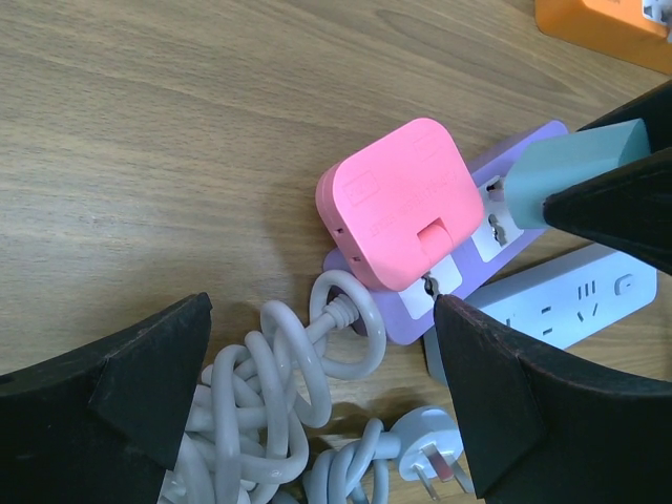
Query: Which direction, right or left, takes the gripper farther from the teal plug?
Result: left
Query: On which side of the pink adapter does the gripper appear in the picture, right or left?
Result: left
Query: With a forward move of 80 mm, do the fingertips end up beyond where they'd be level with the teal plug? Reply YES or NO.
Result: YES
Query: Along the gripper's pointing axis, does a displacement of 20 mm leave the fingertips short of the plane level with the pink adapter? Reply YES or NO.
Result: YES
